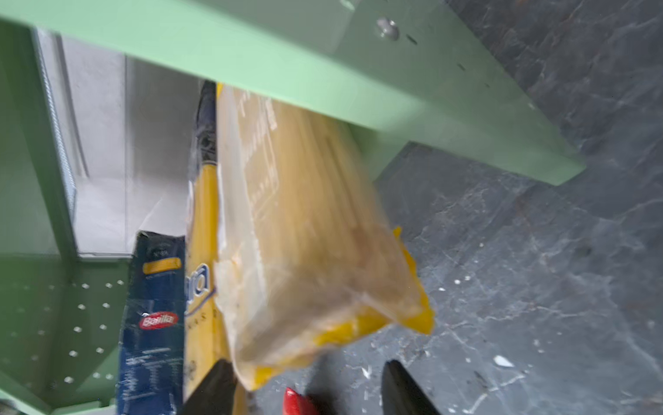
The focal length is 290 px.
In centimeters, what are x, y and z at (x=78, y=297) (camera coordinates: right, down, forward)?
(-37.3, 12.4, 40.4)

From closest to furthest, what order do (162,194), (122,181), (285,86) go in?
(285,86), (122,181), (162,194)

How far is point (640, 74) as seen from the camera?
0.136 metres

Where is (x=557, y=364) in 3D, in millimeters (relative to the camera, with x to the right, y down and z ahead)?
(111, 73, 156)

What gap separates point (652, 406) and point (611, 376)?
0.013m

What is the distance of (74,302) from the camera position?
0.399 metres

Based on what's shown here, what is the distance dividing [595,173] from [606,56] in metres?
0.050

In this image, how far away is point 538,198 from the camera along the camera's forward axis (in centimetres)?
16.6

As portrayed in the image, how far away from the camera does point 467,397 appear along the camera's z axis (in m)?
0.191

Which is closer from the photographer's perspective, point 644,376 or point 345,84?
point 345,84

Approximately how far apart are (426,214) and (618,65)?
12.2 centimetres

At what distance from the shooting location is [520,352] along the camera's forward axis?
169mm

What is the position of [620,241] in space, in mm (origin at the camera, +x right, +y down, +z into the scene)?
(126, 14, 140)

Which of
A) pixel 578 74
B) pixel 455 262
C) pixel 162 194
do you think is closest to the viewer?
pixel 578 74

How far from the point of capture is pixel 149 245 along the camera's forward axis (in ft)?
1.102

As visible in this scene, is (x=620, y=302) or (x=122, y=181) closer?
(x=620, y=302)

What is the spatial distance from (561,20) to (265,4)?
0.174m

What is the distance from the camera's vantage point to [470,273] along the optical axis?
19.5 centimetres

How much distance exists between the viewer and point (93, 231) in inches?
24.03

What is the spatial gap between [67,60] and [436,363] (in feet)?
1.612

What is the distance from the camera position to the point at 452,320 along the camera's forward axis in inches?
8.01

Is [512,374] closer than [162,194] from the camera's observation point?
Yes
